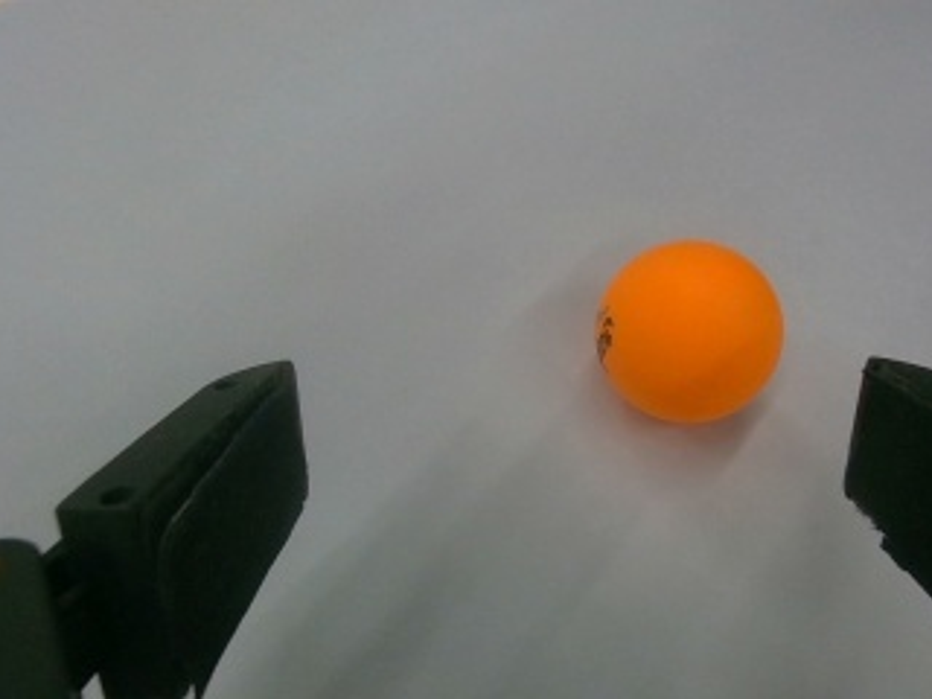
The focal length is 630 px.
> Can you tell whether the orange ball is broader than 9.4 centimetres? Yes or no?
no
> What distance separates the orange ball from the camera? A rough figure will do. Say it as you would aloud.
twelve centimetres
